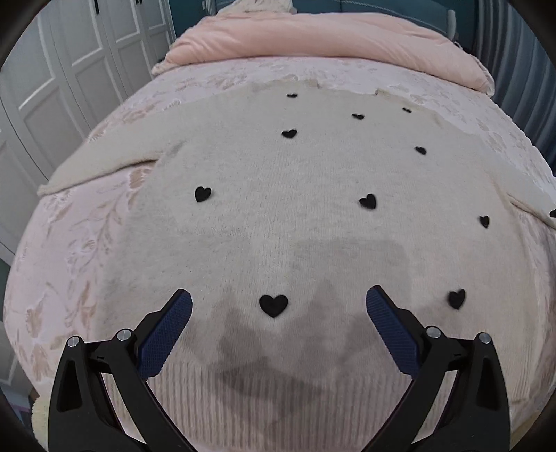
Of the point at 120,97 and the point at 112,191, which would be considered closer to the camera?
the point at 112,191

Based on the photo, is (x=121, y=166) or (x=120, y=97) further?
(x=120, y=97)

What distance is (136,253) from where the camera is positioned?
0.608ft

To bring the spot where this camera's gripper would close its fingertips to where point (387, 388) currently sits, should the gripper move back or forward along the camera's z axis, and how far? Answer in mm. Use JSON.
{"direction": "back", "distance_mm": 26}

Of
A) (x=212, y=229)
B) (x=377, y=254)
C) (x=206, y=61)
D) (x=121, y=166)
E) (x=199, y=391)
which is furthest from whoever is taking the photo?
(x=206, y=61)

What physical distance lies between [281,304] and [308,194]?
0.11 meters

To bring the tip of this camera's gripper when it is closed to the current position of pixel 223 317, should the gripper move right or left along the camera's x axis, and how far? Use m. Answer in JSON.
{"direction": "left", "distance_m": 0.041}

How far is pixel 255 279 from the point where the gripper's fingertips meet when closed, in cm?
4.0

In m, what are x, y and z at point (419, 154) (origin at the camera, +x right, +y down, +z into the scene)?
(0.204, -0.103, 0.244)

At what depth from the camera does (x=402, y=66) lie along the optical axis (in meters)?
0.61

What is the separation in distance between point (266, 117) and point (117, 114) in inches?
18.86

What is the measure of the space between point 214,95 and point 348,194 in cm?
38.1

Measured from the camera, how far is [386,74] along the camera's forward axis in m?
0.50

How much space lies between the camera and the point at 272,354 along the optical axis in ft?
0.43

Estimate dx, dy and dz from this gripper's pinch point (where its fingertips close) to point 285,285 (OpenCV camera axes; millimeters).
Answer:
(6, 11, 30)

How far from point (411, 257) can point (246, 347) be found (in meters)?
0.15

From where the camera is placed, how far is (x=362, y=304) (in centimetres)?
14.6

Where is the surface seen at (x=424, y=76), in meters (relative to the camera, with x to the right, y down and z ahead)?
(0.624, -0.635, 0.576)

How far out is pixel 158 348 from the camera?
6.8cm

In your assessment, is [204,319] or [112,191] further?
[112,191]

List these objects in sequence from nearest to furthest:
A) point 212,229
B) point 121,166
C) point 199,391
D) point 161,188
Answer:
1. point 199,391
2. point 212,229
3. point 161,188
4. point 121,166

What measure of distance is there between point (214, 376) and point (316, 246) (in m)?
0.13

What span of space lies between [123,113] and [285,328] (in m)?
0.63

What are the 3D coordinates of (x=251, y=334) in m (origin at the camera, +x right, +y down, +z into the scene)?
(-0.019, 0.079, 0.142)

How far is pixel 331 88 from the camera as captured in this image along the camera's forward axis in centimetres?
38.6

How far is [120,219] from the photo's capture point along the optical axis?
0.21 metres

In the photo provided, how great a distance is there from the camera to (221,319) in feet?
0.48
